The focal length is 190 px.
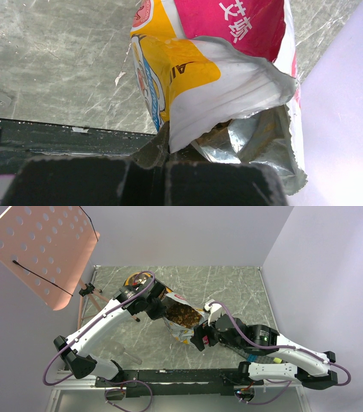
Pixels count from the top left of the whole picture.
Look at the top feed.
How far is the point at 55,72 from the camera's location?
11.87 inches

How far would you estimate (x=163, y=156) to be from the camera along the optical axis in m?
0.081

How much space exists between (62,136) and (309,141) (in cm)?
72.6

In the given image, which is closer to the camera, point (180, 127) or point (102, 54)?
point (180, 127)

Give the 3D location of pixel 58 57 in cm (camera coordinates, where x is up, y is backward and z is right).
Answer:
(7.5, -29.2, -19.6)

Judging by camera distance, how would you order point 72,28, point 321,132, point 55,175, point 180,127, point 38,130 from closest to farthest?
point 55,175 → point 180,127 → point 72,28 → point 38,130 → point 321,132

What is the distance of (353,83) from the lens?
1.841 ft

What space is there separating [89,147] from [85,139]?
0.024 metres

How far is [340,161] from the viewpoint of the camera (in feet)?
1.813

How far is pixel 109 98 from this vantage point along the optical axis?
365mm

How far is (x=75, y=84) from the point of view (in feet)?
1.063

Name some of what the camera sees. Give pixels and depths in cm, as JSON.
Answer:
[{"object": "cat-food bag", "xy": [201, 86], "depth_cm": 11.2}]

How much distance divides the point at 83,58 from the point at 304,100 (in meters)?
0.706

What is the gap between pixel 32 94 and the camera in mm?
303

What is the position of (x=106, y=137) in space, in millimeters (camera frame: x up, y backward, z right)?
(-72, -406, -164)

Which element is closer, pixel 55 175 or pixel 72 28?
pixel 55 175

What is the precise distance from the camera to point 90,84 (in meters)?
0.335

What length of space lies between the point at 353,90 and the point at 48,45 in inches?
30.74
